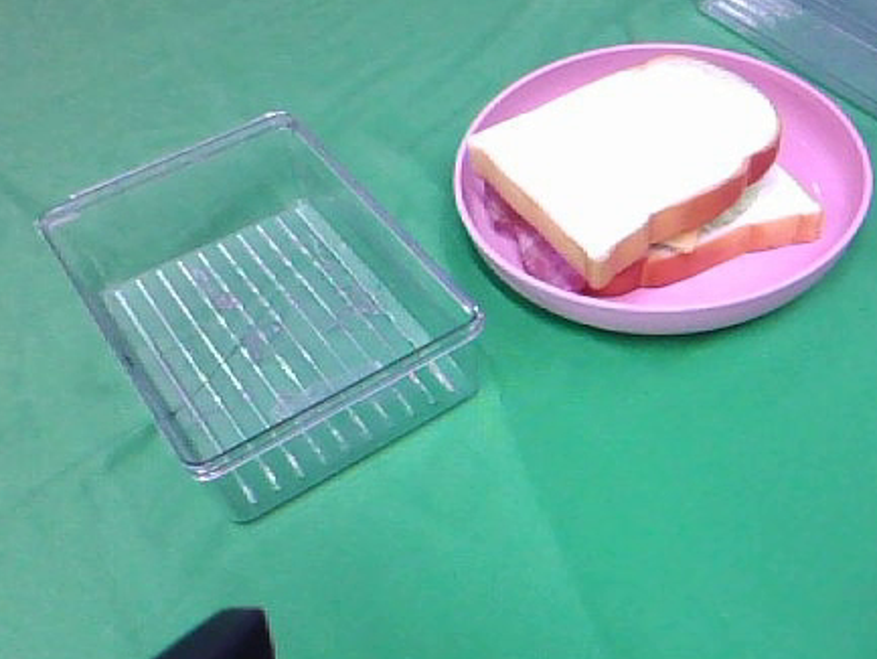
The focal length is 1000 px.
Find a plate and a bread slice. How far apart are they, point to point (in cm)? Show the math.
Plate: at (823, 151), depth ≈ 53.3 cm
Bread slice: at (634, 159), depth ≈ 49.6 cm
Difference in the image plane ≈ 10.3 cm
Depth difference = 53.3 − 49.6 = 3.7 cm
Total distance = √(difference in the image plane² + depth difference²) = √(10.3² + 3.7²) = 10.9 cm
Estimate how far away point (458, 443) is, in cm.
44.5
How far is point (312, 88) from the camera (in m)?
0.616
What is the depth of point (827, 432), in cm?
44.3
